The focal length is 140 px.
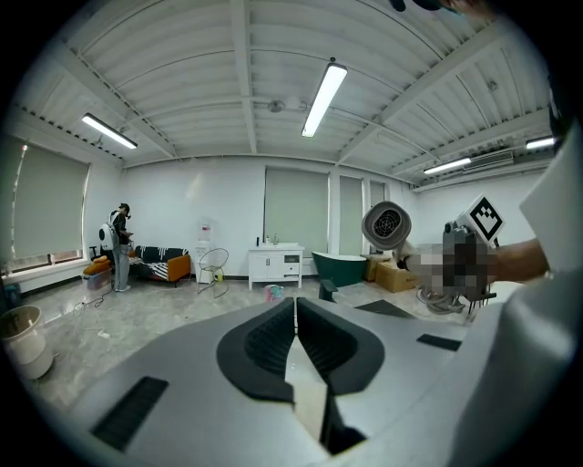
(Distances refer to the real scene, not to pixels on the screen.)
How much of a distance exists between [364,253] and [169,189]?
4881 millimetres

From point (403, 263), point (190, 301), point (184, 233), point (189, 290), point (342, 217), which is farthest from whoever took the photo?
point (342, 217)

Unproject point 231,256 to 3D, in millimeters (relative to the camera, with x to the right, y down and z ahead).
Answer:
(-1232, 500, 2672)

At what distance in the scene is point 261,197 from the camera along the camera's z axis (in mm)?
2813

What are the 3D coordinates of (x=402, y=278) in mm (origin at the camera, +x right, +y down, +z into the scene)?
(1998, 836, 2023)

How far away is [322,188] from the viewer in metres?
3.142

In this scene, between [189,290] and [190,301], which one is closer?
[190,301]

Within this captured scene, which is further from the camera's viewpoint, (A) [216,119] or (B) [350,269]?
(B) [350,269]

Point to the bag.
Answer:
(306, 394)

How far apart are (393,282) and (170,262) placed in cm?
396.7

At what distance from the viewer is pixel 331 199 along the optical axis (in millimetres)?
3129

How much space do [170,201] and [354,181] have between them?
4.424m

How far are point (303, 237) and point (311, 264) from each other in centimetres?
63.1

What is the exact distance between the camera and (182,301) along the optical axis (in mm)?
1588

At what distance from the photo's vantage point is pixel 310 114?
1.354 m

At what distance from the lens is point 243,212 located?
2.732m

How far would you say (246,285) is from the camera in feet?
7.989

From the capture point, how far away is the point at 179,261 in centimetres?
216.4
